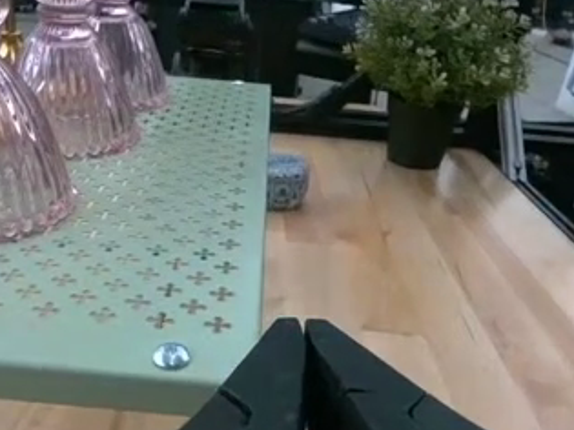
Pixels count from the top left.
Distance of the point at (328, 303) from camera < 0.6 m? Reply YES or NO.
YES
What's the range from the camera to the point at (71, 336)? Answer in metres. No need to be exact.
0.15 m
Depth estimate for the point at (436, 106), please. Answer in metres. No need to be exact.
0.64 m
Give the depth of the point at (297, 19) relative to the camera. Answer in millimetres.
1000 mm
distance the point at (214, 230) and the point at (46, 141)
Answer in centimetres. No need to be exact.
7 cm
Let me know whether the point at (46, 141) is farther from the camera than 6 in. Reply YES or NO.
YES
